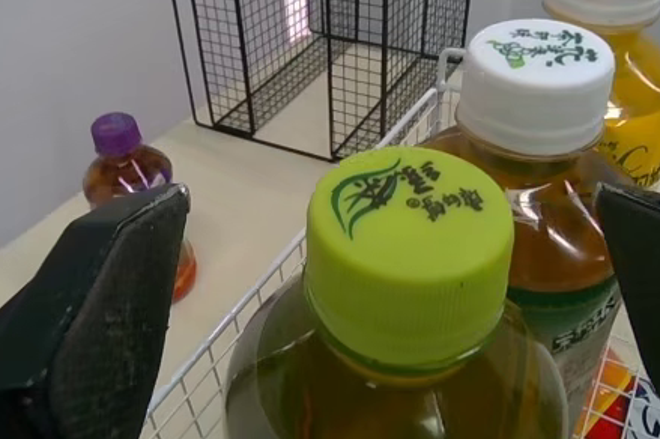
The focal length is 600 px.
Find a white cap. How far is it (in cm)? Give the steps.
Position in the image: (538, 75)
Opposite edges: (463, 74), (608, 98)
Span in the image = √((608 - 463)² + (98 - 74)²) = 147 px
True span ≈ 2.9 cm
Distance = focal length · true span / span in the image = 600 · 2.9 / 147 = 11.8 cm
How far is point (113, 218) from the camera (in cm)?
7.7
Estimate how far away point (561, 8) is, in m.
0.166
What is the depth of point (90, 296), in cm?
6.4
